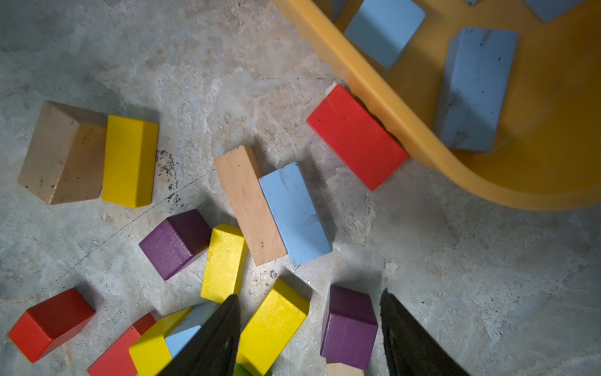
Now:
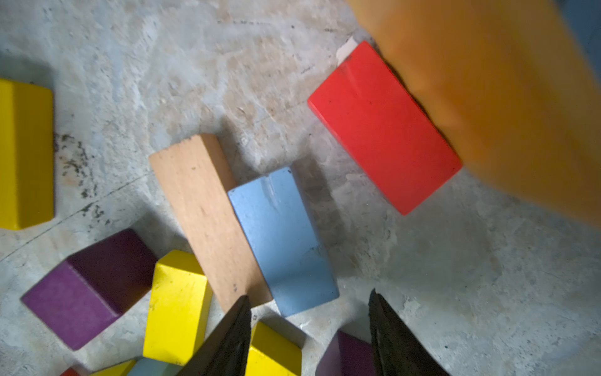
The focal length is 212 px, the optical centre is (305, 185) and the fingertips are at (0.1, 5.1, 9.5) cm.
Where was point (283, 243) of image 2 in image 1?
[292, 212]
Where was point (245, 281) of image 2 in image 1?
[269, 240]
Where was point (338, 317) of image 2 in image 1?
[336, 276]
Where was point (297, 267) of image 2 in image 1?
[302, 229]
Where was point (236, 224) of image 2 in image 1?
[263, 200]
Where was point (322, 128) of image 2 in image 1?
[318, 138]
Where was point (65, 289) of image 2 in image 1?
[163, 237]
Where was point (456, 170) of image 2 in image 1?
[404, 159]
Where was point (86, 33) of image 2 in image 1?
[180, 91]
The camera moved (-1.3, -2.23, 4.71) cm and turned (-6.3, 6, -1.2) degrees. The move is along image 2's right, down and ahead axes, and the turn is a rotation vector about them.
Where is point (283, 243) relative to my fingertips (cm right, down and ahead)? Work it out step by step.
Match in image 1: (292, 212)
Lens distortion: small
Without the rotation = (292, 212) rotated by (6.3, -6, 1.2) degrees = (269, 188)
Shift in y = 188 - 243 = -55 px
Pixels from centre = 188 - 185 = 3 px
Depth = (focal length * move down - pixels from centre * move ahead) / shift = (212 * (-2.23) - 3 * 4.71) / (-55) = (-472.76 - 14.13) / (-55) = -486.89 / (-55) = 8.9 cm
Right of the camera ≈ -0.9 cm
Down from the camera ≈ 2.2 cm
Offset = (right, down, depth) - fingertips = (-0.9, 2.2, 8.9) - (0.1, 5.1, 9.5) = (-1.0, -2.9, -0.6) cm
Between the fingers? no
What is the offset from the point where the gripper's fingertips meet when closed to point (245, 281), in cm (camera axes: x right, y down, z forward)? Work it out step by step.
Match in image 1: (269, 240)
Lens distortion: small
Without the rotation = (269, 240) rotated by (6.3, -6, 1.2) degrees = (246, 216)
Shift in y = 216 - 281 = -65 px
Pixels from centre = 216 - 185 = 31 px
Depth = (focal length * move down - pixels from centre * move ahead) / shift = (212 * (-2.23) - 31 * 4.71) / (-65) = (-472.76 - 146.01) / (-65) = -618.77 / (-65) = 9.5 cm
Right of the camera ≈ -2.7 cm
Down from the camera ≈ 4.0 cm
Offset = (right, down, depth) - fingertips = (-2.7, 4.0, 9.5) - (0.1, 5.1, 9.5) = (-2.8, -1.1, 0.0) cm
Between the fingers? maybe
